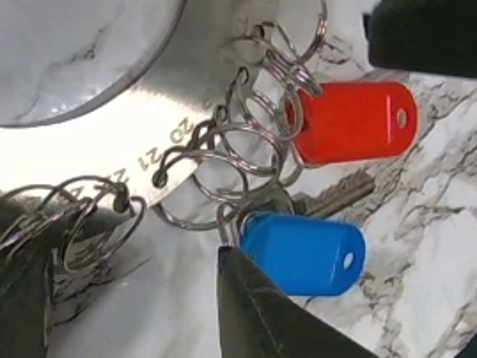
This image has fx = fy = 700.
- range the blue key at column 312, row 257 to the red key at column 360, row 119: 4.2cm
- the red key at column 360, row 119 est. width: 2.1cm
